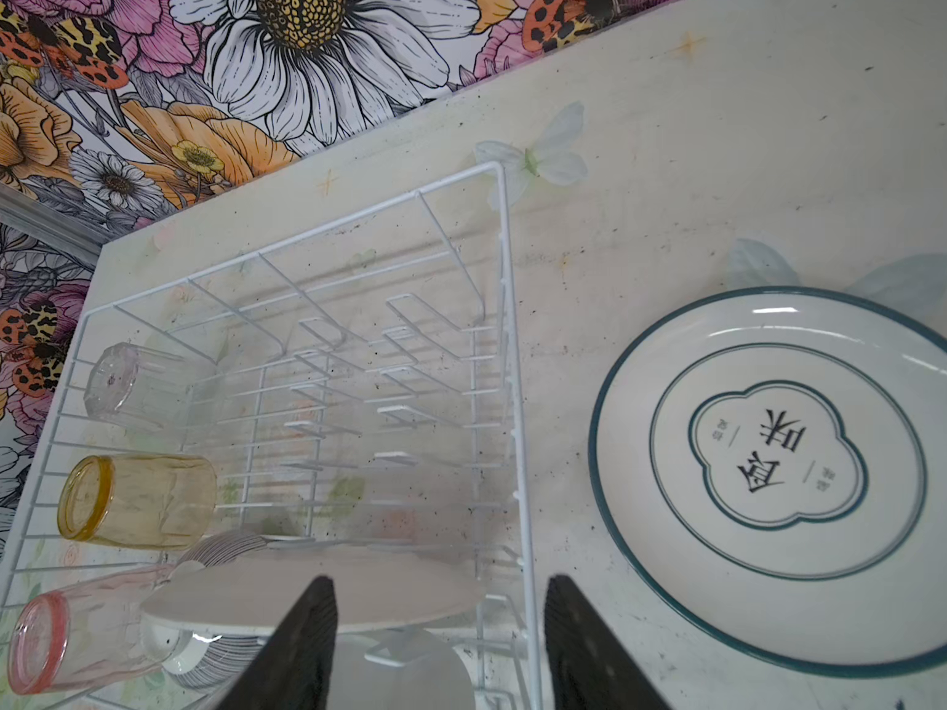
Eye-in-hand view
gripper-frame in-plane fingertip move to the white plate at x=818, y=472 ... 20cm right and 5cm down
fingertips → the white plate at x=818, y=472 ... 23cm
